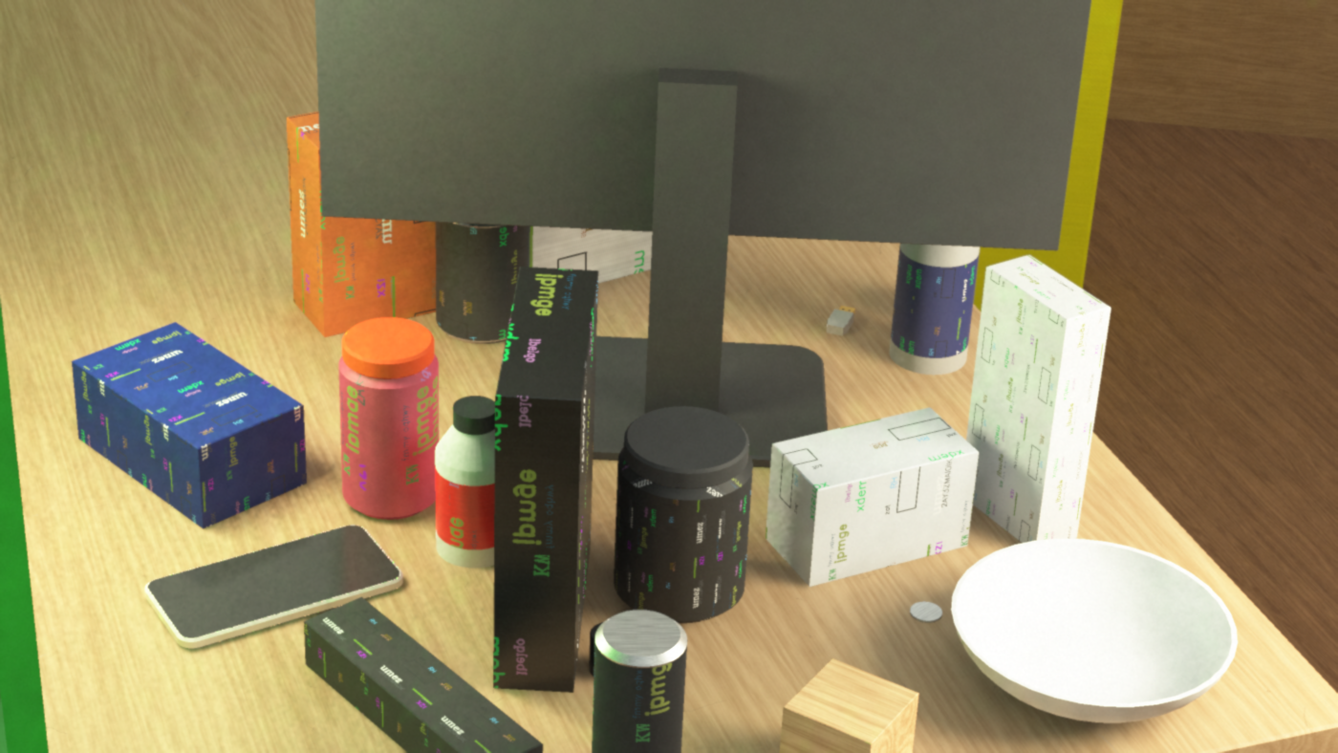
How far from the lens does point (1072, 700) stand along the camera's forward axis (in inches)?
61.65

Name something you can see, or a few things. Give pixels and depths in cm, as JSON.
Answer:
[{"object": "USB stick", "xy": [840, 320], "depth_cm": 204.0}, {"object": "bowl", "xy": [1092, 629], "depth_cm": 169.8}]

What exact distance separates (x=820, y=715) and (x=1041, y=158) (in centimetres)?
50.1

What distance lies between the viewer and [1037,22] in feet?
5.794

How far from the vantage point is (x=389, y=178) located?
1838 millimetres

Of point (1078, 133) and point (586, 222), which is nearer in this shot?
point (586, 222)

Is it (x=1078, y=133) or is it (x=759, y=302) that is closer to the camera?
(x=759, y=302)

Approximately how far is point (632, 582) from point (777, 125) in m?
0.355

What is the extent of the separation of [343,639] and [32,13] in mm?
1155

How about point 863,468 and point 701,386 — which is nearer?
point 863,468

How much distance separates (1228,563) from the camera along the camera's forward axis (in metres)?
3.181

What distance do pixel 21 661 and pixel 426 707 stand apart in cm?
35.0

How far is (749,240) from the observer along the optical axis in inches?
85.62

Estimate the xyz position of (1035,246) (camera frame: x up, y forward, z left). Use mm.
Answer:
(95, 1855, -268)

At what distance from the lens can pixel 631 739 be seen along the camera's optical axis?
1462mm

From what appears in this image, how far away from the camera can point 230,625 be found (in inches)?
65.22

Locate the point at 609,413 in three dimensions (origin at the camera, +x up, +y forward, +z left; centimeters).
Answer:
(-2.8, 190.1, 4.5)

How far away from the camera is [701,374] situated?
1885 millimetres
